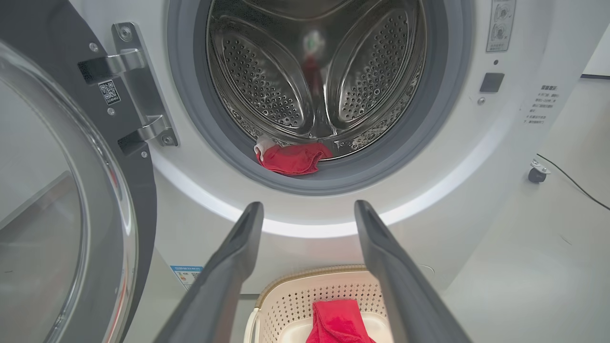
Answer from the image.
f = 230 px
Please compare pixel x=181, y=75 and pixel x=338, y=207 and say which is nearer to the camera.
Pixel x=181, y=75

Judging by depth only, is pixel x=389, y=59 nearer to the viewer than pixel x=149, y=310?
No

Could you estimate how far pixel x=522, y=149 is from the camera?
0.287 m

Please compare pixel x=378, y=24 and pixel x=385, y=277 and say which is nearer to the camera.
Pixel x=385, y=277

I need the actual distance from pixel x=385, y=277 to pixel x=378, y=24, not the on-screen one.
0.569 m

